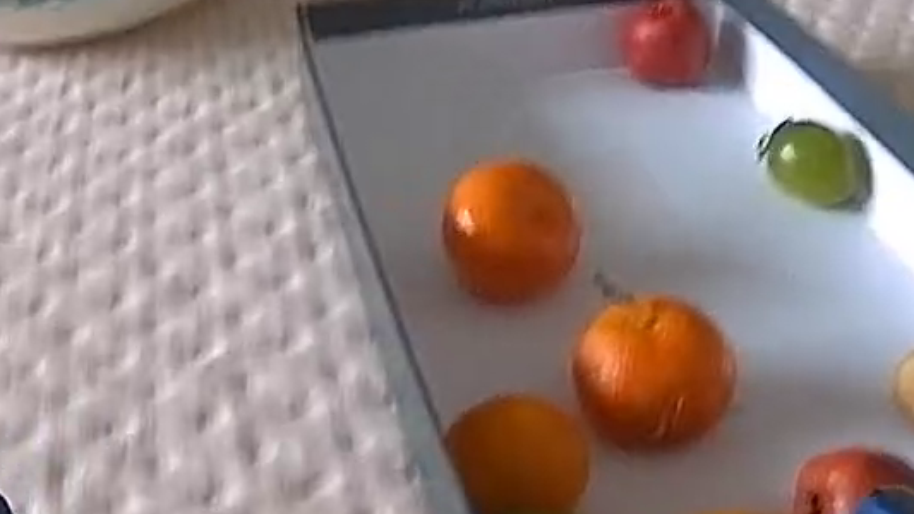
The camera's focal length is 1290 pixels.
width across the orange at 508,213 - 3.8 cm.
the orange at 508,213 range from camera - 35.1 cm.
